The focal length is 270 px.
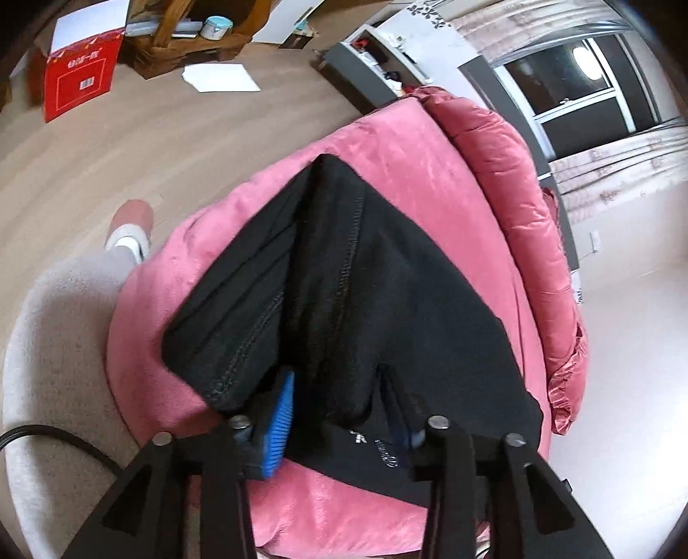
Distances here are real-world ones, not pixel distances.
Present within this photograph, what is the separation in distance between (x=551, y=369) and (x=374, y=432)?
116.9cm

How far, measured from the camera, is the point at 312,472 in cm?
12.1

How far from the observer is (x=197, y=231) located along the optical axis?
13.4cm

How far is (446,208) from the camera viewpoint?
0.386 m

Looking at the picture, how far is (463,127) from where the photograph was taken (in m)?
0.582

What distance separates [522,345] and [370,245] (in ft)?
1.865

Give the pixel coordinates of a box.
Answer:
(81, 81)

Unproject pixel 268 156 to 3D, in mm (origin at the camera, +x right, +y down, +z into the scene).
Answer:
(-254, -426, 816)

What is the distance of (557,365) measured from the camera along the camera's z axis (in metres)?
0.818

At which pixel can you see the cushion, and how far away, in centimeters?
(387, 145), 33.8 centimeters

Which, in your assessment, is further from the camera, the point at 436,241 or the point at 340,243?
the point at 436,241

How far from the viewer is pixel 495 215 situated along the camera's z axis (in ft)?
2.303

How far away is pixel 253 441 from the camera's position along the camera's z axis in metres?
0.064

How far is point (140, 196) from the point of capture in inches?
19.12

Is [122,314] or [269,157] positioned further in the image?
[269,157]

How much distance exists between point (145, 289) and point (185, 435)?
0.234 feet

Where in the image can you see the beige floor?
(128,142)

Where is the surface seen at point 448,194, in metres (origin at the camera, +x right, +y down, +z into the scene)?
(0.182, -0.151, 0.422)

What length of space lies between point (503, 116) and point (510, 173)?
1.232m

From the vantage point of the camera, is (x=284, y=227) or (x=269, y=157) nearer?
(x=284, y=227)

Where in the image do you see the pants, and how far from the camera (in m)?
(344,275), 0.149 m
